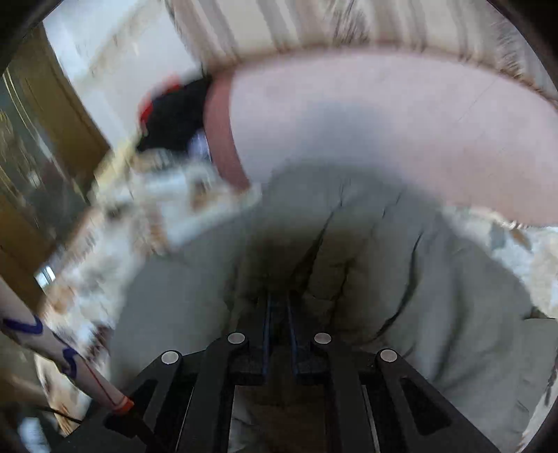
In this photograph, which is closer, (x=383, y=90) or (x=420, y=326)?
(x=420, y=326)

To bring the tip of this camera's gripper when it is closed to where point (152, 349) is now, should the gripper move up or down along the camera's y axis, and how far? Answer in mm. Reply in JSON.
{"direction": "down", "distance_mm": 44}

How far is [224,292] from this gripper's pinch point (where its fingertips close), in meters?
0.048

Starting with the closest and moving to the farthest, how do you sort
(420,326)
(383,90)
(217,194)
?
(420,326) < (383,90) < (217,194)

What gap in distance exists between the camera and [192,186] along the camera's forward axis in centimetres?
37.7

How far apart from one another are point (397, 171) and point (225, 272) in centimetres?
23.9

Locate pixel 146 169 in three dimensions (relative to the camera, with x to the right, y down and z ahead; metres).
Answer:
(-0.315, -0.174, 0.435)

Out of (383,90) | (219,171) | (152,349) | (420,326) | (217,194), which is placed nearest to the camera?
(420,326)

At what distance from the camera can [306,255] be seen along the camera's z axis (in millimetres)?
146

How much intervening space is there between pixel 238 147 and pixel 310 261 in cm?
26.2

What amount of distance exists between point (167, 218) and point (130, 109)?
790 millimetres

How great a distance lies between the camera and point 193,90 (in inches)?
15.73

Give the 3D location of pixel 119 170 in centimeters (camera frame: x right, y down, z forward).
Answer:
(-48.2, -21.6, 50.7)

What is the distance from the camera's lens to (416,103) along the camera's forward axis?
17.8cm

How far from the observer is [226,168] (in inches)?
15.10

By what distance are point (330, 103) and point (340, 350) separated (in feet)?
0.895

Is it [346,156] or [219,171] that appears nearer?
[346,156]

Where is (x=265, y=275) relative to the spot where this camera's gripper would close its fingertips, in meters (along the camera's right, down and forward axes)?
(-0.008, -0.012, 0.020)

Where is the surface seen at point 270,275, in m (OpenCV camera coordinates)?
(-0.004, 0.024, 0.148)

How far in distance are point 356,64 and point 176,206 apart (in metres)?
0.372

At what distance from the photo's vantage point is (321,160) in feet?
0.916

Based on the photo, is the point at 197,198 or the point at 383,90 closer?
the point at 383,90

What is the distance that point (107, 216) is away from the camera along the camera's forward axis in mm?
432

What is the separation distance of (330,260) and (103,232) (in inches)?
20.84

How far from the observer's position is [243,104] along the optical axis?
0.925 ft

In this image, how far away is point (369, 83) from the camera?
196 millimetres

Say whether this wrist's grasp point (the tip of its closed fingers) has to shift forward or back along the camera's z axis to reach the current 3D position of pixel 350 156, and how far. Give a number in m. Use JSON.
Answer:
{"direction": "forward", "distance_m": 0.127}
